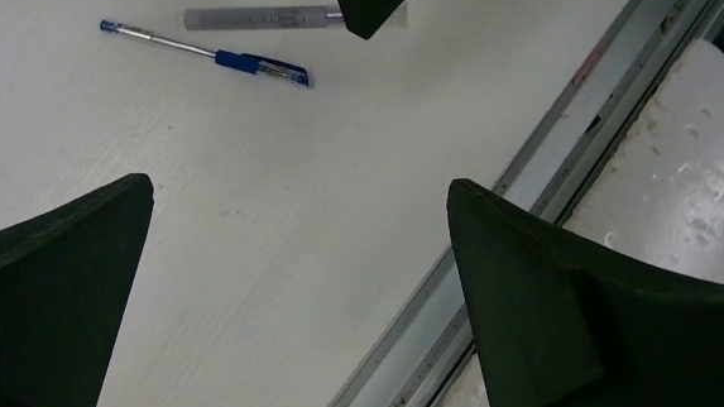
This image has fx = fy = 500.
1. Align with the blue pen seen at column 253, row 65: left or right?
Left.
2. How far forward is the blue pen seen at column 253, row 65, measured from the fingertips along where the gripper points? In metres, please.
0.162 metres.
